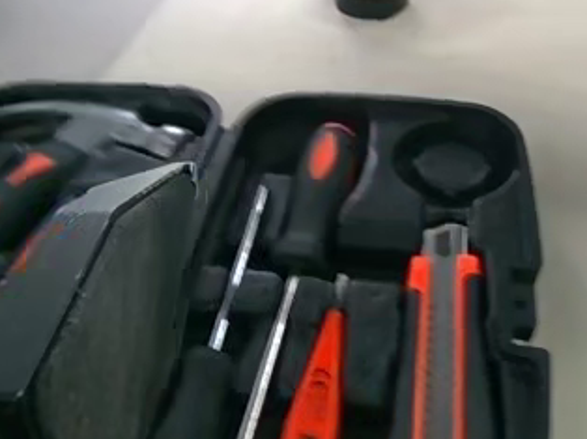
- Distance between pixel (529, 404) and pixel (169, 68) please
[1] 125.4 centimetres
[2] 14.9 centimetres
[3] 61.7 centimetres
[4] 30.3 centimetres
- [4]
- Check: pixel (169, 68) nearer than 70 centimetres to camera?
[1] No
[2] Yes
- [2]
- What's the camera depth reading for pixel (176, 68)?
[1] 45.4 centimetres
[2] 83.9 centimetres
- [1]
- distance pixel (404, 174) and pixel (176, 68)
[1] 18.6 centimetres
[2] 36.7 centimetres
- [1]
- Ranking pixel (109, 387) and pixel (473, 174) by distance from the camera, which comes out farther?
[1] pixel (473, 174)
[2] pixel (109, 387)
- [1]
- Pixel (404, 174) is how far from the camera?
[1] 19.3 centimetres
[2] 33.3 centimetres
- [2]
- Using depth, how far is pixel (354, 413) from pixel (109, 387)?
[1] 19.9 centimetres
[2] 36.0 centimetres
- [1]
